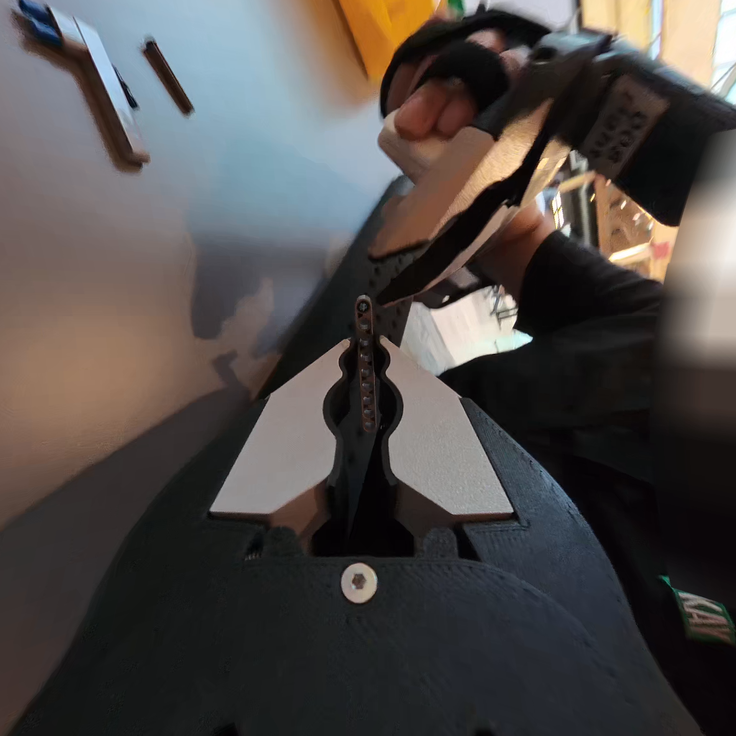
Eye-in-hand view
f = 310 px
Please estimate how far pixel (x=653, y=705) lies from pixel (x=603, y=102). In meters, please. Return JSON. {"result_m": 0.25}
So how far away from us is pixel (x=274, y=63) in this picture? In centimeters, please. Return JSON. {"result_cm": 25}
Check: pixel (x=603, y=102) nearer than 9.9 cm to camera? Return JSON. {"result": false}
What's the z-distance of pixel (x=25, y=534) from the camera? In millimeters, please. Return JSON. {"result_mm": 96}
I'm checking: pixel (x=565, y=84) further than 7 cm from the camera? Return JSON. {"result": true}
